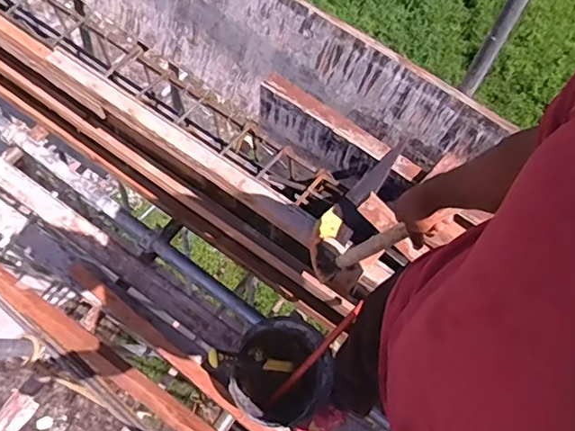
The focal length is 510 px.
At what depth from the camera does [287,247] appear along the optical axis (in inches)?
57.50

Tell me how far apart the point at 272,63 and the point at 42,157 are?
0.859m

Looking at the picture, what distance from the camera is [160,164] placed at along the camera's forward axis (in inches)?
62.21

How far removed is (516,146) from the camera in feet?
1.762

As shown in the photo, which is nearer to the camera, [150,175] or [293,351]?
[293,351]

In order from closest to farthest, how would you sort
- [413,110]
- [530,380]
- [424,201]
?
[530,380]
[424,201]
[413,110]

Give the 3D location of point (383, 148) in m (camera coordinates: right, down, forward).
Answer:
(0.256, -0.179, 1.354)

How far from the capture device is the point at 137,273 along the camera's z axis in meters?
1.624

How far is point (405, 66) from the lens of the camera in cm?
156.0

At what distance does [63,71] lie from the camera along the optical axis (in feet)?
4.754

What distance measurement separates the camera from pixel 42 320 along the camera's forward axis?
5.045ft

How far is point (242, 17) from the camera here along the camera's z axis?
5.877ft

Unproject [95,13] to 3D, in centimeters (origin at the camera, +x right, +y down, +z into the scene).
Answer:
(-80.6, -85.2, 216.7)

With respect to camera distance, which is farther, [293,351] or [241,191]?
[293,351]

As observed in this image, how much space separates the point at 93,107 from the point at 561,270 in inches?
57.10

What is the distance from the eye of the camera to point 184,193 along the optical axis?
1.555 meters

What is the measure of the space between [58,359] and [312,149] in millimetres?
976

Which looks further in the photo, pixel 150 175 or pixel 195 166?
pixel 150 175

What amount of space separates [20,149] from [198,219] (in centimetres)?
71.3

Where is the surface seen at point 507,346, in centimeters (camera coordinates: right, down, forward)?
(12.0, 7.2, 27.8)

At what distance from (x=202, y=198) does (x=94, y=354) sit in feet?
1.785

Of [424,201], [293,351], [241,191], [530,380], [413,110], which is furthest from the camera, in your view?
[413,110]

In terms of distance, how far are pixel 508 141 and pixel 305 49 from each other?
4.150 ft
